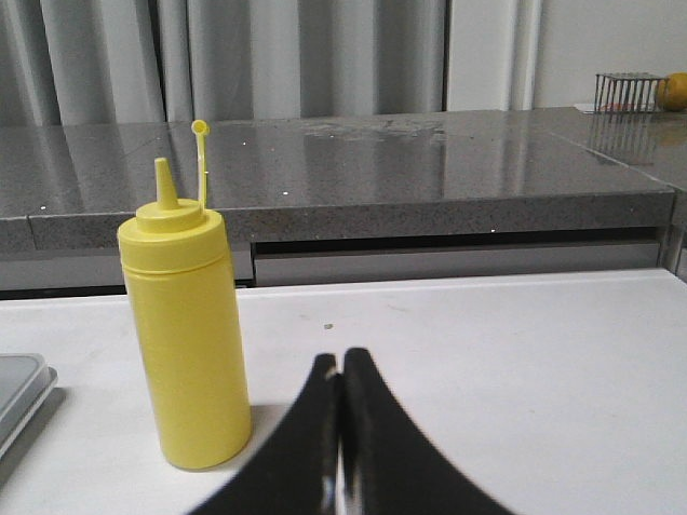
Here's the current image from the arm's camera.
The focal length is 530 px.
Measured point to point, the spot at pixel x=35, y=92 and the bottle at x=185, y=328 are 1017 mm apart.
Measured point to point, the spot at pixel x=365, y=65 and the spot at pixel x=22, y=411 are 937 mm apart.
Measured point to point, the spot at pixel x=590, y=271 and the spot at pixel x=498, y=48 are 645 mm apart.
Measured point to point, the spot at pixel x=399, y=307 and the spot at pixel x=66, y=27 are 937 mm apart.
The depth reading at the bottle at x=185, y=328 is 313 mm.
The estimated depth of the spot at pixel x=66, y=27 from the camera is 1054 mm.
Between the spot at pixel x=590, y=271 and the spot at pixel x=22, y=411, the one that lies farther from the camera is the spot at pixel x=590, y=271.
